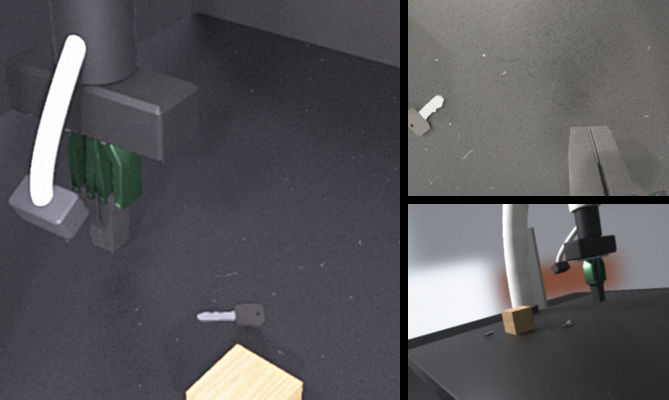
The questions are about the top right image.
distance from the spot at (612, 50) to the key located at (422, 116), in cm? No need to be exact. 15 centimetres
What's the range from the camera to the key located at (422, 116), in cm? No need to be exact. 14 centimetres
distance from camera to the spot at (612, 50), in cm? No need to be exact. 11 centimetres
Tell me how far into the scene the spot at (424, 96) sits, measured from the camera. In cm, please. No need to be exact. 13 centimetres
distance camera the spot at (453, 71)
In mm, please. 120 millimetres
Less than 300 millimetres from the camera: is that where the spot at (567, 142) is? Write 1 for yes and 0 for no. 1
